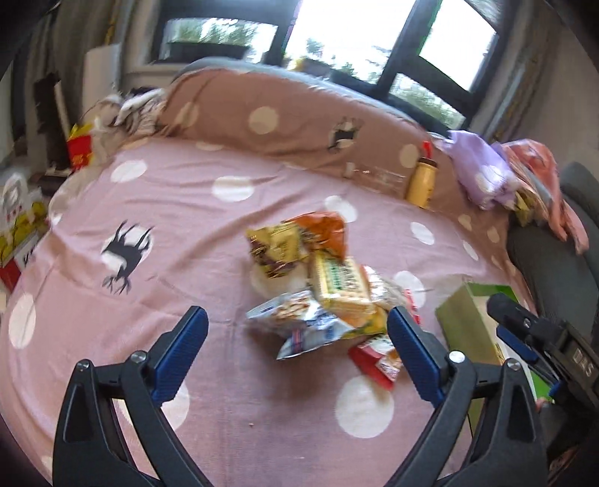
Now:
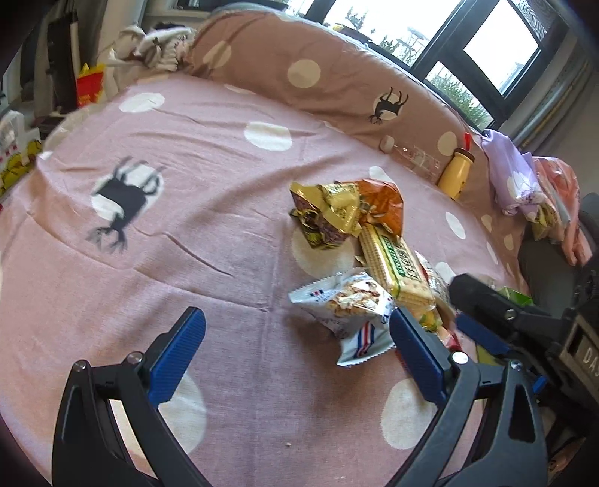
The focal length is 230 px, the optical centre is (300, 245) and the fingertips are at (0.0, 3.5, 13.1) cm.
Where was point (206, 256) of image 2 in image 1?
[187, 290]
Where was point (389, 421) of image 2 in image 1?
[345, 412]
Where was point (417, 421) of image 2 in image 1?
[376, 413]
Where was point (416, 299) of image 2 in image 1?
[353, 307]
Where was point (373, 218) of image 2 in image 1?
[319, 245]
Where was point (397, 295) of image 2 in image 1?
[331, 304]
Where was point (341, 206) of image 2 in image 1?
[281, 242]
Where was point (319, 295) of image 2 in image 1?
[267, 311]
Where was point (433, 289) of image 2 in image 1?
[377, 296]
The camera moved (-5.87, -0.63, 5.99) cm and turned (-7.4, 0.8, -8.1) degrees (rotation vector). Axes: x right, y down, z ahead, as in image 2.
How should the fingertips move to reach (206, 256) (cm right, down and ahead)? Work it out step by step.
Same point in image 1: (187, 290)
Lens distortion: too large to triangulate
Depth by eye ≈ 17.1 cm
Right of the camera ≈ -7.4 cm
Down from the camera ≈ 0.9 cm
From the fingertips = (right, down, depth) − fingertips = (-7.4, 0.9, 17.1) − (0.0, 3.5, 13.1) = (-7.4, -2.6, 4.0) cm
Between the fingers? no
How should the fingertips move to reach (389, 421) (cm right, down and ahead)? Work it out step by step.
Same point in image 1: (345, 412)
Lens distortion: too large to triangulate
Depth by eye ≈ 14.6 cm
Right of the camera ≈ 7.9 cm
Down from the camera ≈ 15.5 cm
From the fingertips = (right, down, depth) − fingertips = (7.9, 15.5, 14.6) − (0.0, 3.5, 13.1) = (7.9, 12.0, 1.5) cm
Between the fingers? no
